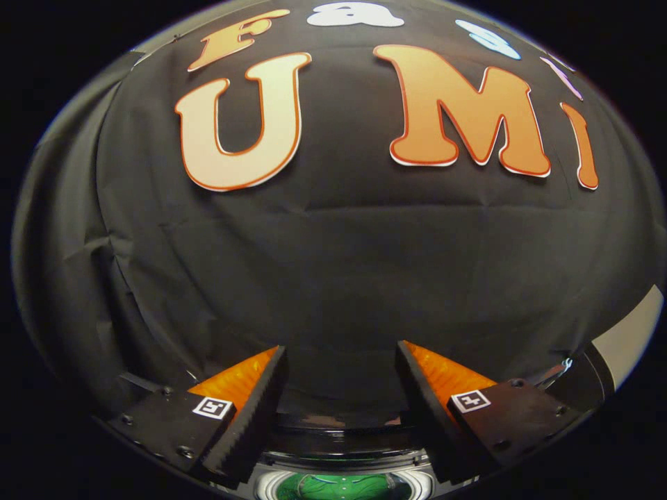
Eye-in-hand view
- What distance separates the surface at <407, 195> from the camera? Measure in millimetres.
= 335
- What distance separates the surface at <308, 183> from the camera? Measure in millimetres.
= 348
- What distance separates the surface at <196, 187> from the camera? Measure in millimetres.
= 379
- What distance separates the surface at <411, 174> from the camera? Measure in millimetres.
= 321
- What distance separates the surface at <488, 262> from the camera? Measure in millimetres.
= 359
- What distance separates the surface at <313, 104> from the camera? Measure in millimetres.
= 291
